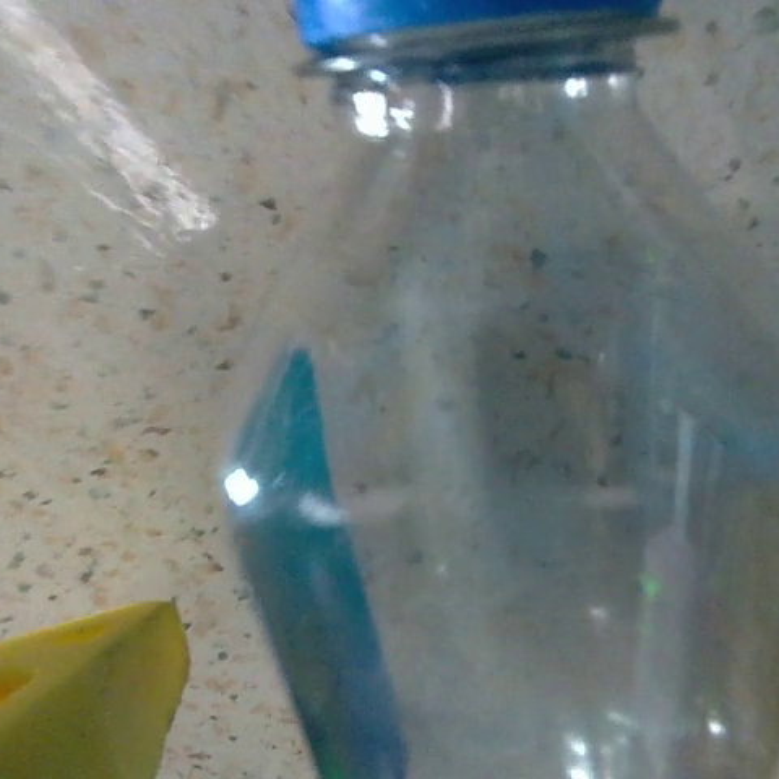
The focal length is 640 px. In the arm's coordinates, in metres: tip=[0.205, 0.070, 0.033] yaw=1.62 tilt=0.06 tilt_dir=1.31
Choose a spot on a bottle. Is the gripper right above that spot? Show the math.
Bottle: pixel (526, 466)
Going straight down, the gripper lands at: (471, 536)
Gap right in the image ≈ 0.010 m
Gap up in the image ≈ 0.015 m
Image right, in the arm's axes = (cos(yaw), sin(yaw)) = (cos(1.62), sin(1.62)) = (-0.049, 0.999)
Image up, in the arm's axes = (-sin(yaw), cos(yaw)) = (-0.999, -0.049)
Move = gap right * image right + gap up * image up = 0.010 * (-0.049, 0.999) + 0.015 * (-0.999, -0.049) = (-0.015, 0.009) m
New position = tip + move = (0.205, 0.070) + (-0.015, 0.009) = (0.190, 0.079) m
Length of the move = sqrt((-0.015)^2 + 0.009^2) = 0.017 m
Lined up (within 0.02 m)? 0.017 < 0.02, so yes
